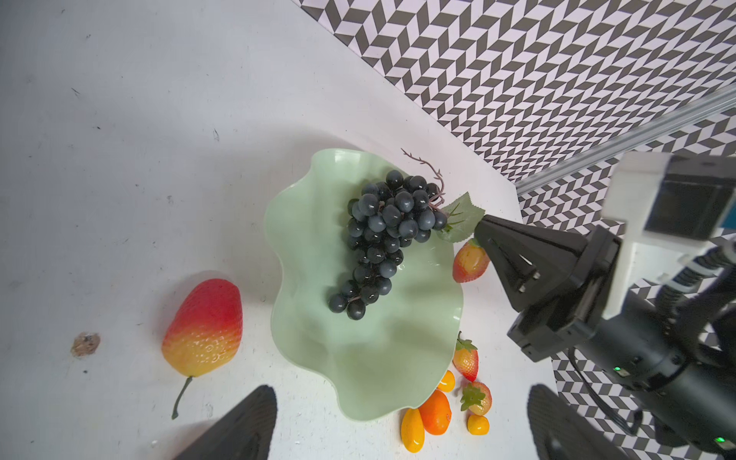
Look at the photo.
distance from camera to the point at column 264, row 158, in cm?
Roughly 23.9 cm
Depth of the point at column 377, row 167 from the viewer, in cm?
Roughly 26.0 cm
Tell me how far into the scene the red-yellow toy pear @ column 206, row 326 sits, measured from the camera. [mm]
Roughly 158 mm
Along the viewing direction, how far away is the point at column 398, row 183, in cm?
Roughly 25.5 cm
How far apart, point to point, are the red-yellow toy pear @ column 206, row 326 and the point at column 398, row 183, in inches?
Roughly 7.4 in
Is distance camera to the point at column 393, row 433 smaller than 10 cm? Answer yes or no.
No
